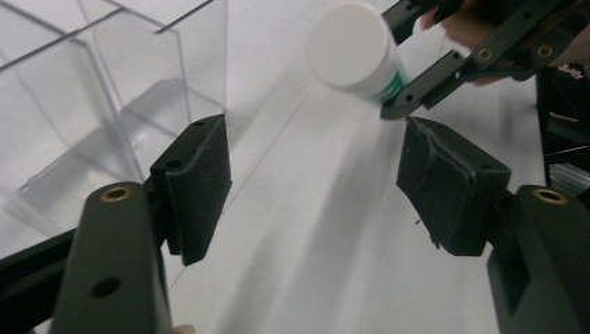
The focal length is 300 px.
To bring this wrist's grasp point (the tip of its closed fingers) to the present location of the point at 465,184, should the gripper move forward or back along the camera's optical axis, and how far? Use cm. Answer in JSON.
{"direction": "back", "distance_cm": 3.1}

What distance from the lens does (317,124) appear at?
229 millimetres

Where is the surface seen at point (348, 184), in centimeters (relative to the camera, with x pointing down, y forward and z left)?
(1.1, 20.1, -3.5)

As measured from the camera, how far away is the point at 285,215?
179 millimetres

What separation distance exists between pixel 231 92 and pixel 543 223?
0.680 feet

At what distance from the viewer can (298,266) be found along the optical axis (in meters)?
0.163

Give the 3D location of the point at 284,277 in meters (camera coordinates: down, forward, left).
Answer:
(0.058, 0.158, 0.006)

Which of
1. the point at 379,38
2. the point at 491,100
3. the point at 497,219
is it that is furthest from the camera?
the point at 491,100

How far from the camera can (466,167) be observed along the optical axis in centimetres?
7.7

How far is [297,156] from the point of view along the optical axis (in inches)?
8.14

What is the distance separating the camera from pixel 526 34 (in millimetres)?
129

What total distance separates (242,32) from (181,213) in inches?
9.58

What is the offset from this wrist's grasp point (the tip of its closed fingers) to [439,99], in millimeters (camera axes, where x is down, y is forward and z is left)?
(-27, 33, -63)

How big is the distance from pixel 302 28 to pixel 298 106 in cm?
11.5

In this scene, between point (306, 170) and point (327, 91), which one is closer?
point (306, 170)

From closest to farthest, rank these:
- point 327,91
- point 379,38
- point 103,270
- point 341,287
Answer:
1. point 103,270
2. point 379,38
3. point 341,287
4. point 327,91

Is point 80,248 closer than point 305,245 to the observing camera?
Yes

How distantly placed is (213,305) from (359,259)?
82 millimetres

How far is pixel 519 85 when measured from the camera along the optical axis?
323 millimetres

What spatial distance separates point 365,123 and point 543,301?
0.195 m

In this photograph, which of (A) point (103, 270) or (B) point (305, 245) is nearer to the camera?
(A) point (103, 270)

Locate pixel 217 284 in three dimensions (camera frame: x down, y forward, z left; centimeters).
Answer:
(5.9, 15.0, 3.9)

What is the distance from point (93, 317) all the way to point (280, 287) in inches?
4.66

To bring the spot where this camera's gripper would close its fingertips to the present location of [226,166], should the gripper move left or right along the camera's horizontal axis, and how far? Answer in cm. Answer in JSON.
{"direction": "left", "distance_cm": 2.9}

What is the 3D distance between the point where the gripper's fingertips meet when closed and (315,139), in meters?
0.112

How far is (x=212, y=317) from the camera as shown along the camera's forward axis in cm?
14.2

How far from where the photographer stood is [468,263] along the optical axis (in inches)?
7.23
